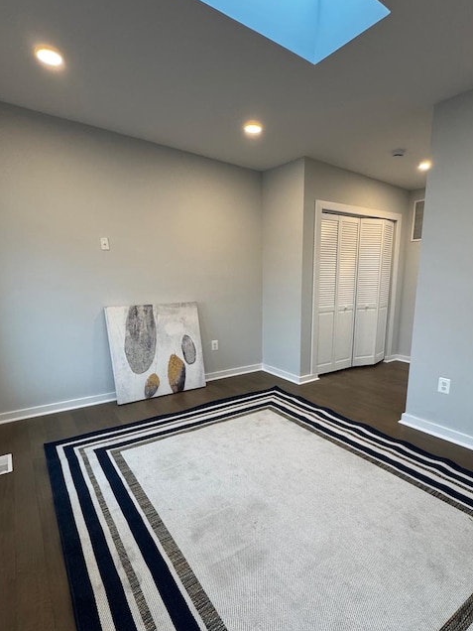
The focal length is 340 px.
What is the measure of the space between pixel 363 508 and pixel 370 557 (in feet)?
1.08

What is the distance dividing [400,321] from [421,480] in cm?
344

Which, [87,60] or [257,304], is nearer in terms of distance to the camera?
[87,60]

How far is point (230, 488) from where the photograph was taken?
196cm

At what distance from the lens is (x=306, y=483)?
6.49 ft

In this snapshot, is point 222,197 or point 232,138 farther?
point 222,197

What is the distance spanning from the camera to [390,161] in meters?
3.73

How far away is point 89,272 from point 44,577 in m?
2.46

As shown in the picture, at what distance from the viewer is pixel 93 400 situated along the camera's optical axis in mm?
3322

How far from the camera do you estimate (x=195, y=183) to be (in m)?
3.81

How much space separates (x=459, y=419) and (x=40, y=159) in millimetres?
3941

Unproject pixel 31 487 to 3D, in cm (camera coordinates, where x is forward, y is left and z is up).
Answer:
(203, 126, -107)

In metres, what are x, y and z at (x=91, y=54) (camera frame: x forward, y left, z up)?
(2.17, 0.83, 1.49)

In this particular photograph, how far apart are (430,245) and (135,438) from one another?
2.74 m

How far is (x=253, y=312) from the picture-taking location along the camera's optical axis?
172 inches

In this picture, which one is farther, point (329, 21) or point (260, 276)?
point (260, 276)

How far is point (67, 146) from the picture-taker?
311 centimetres

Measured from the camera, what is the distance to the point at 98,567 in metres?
1.43

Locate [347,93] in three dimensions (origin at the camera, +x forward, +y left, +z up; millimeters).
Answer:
(2481, -776, 1503)

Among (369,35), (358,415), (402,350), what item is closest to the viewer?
(369,35)

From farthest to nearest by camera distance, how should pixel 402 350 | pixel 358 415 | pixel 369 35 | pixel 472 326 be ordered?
pixel 402 350, pixel 358 415, pixel 472 326, pixel 369 35

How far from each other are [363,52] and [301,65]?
1.15 feet

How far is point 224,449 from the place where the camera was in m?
2.41
